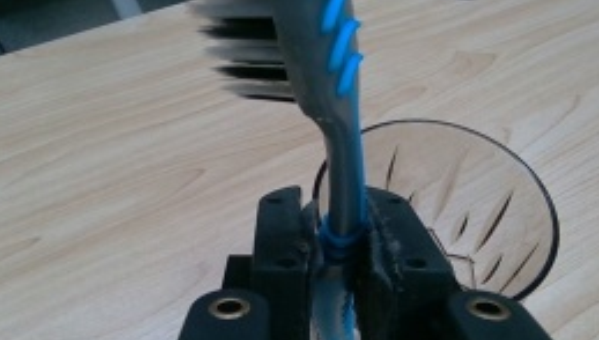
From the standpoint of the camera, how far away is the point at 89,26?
4.826 ft

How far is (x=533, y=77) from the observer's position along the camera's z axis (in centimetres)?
36.3

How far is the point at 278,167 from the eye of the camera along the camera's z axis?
0.30 metres

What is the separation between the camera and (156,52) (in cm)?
37.3

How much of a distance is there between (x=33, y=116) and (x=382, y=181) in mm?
244

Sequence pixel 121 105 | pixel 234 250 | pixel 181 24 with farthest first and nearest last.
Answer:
pixel 181 24
pixel 121 105
pixel 234 250

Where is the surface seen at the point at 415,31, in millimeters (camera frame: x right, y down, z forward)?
(88, -106, 396)

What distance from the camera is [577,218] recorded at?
284 mm

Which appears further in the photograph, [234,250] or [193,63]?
[193,63]

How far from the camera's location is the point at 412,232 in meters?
0.09

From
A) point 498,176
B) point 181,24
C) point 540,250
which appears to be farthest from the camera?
point 181,24

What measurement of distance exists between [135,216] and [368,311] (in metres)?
0.21

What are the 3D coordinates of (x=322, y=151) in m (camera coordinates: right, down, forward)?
(0.014, -0.011, 0.312)

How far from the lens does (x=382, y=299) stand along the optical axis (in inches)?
3.18

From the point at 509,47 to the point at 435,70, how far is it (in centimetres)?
6.6

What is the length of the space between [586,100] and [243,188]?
0.24m

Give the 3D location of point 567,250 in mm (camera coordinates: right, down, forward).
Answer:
(143, 43, 270)

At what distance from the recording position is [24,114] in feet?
1.07

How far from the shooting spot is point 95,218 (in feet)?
0.90

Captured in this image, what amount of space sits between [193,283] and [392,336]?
0.622ft

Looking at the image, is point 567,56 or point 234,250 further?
point 567,56

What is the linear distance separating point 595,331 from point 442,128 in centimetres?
14.0

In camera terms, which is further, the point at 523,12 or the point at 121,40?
the point at 523,12
